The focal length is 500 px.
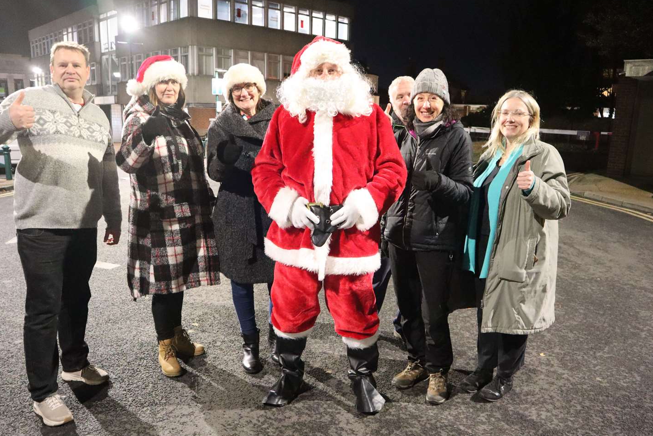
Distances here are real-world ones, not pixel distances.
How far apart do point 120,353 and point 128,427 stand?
1.10m

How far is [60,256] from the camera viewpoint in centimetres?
302

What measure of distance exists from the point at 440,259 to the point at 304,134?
3.96 feet

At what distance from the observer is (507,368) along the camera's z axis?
3431mm

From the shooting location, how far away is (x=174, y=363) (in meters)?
3.63

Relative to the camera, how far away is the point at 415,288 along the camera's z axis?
3609 mm

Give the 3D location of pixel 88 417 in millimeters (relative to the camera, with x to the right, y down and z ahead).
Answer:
(-1480, 1237, 3061)

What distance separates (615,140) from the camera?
16504 millimetres

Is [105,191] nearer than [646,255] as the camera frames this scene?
Yes

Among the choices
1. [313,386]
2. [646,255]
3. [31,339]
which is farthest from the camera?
[646,255]

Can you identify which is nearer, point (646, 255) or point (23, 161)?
point (23, 161)

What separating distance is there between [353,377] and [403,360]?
2.72 ft

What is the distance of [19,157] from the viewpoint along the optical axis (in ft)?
46.1

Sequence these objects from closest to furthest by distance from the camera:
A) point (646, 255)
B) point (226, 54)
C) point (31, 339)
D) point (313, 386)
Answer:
point (31, 339) → point (313, 386) → point (646, 255) → point (226, 54)

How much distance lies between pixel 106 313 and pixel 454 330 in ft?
10.9

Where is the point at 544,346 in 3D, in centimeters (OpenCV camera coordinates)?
(188, 110, 432)

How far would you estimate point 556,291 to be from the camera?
5.89 m

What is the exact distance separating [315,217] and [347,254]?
0.33 m

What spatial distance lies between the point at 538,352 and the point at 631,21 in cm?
2178

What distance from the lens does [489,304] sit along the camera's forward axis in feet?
10.8

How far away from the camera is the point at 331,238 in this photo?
3.12 meters

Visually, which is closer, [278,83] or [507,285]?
[507,285]

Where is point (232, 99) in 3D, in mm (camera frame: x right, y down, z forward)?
(-700, -878, 3726)
